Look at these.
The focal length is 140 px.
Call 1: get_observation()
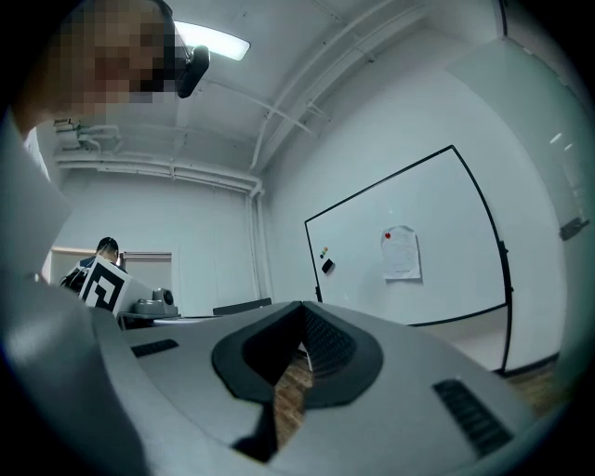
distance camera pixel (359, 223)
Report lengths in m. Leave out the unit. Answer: 0.843
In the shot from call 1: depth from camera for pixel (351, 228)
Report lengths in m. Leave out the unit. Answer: 0.878
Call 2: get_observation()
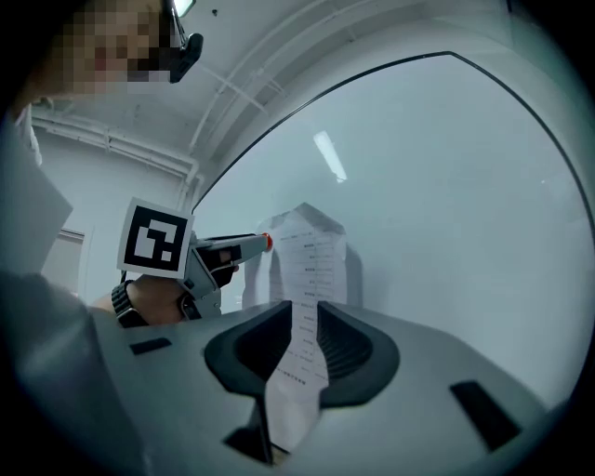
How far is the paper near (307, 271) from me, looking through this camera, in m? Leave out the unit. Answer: 0.194
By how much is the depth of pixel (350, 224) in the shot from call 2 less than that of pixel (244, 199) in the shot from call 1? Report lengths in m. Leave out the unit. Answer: 2.056
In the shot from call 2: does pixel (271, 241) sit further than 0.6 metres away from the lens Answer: No
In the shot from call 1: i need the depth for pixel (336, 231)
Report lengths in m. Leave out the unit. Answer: 0.963
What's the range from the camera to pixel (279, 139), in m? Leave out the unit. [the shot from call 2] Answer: 0.294
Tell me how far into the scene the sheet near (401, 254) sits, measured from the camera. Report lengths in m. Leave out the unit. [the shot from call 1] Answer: 0.661
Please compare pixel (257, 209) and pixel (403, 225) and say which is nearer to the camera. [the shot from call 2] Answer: pixel (403, 225)
